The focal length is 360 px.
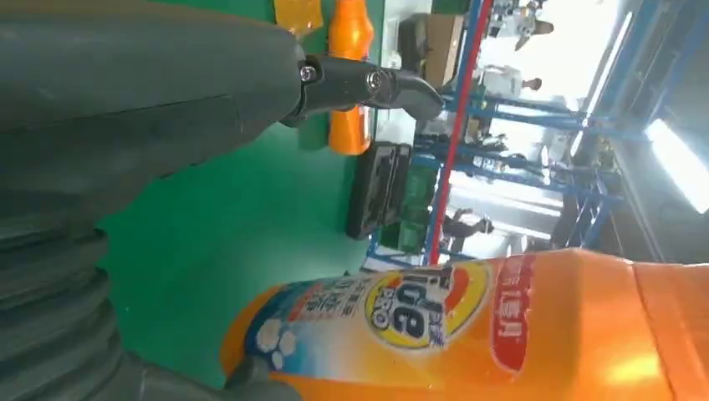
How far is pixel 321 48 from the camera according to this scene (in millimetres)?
551

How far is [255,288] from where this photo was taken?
53.9 cm
